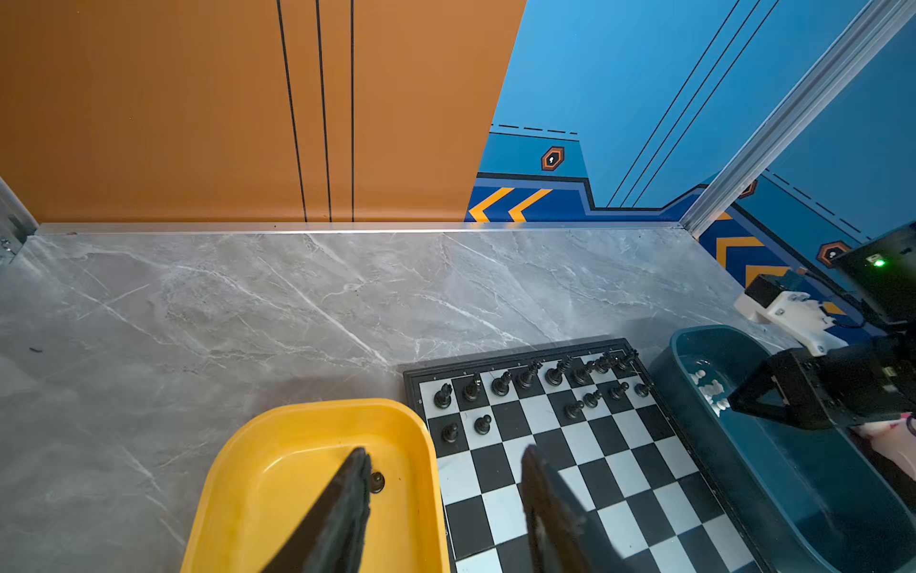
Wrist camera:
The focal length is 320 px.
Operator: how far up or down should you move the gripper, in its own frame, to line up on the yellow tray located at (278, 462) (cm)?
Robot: down: 17.6 cm
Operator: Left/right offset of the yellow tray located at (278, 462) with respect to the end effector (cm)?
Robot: left: 14.8 cm
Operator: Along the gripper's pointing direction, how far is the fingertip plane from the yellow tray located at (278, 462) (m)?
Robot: roughly 0.129 m
